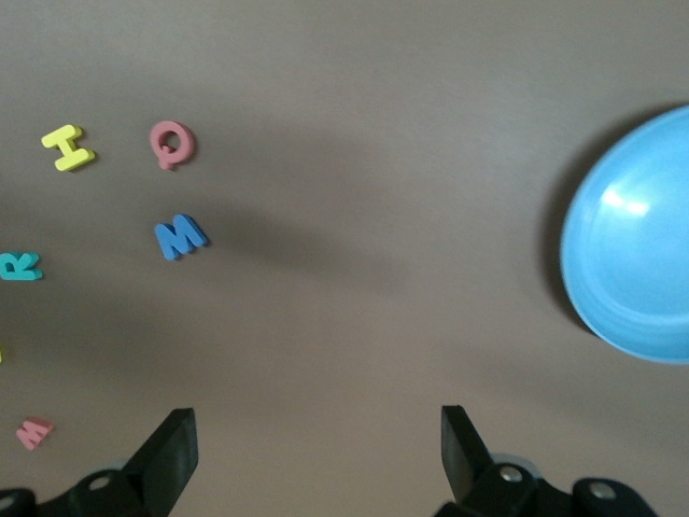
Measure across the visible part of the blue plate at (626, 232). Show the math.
True size ≈ 16.8 cm
Edge pixels: (624, 137), (624, 351)
Size in the image = 351 − 137 = 214 px
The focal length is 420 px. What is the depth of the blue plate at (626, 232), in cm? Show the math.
Distance = focal length × true size ÷ size in the image = 420 × 16.8 ÷ 214 = 33.0 cm
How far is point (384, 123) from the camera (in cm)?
32.3
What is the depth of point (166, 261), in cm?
36.6
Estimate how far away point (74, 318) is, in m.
0.39
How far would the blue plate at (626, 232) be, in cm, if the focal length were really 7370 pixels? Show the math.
Distance = focal length × true size ÷ size in the image = 7370 × 16.8 ÷ 214 = 578.6 cm
